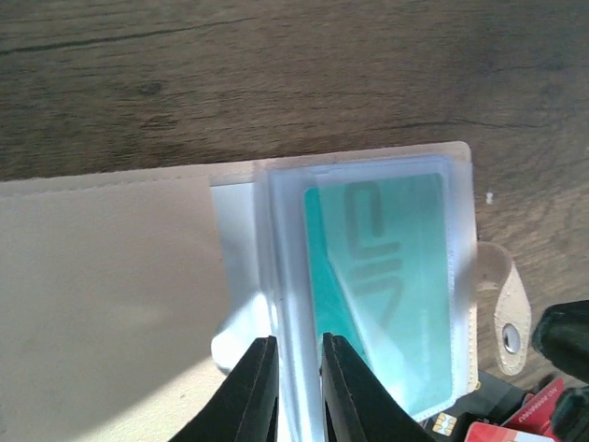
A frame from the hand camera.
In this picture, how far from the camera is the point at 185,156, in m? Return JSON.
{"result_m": 0.106}
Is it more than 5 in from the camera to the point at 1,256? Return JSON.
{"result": false}
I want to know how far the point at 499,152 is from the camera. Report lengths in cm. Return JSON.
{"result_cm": 15.1}
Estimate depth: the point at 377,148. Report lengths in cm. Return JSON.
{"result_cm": 12.9}
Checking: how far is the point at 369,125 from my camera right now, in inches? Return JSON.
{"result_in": 5.0}
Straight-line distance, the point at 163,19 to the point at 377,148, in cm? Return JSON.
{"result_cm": 7.7}
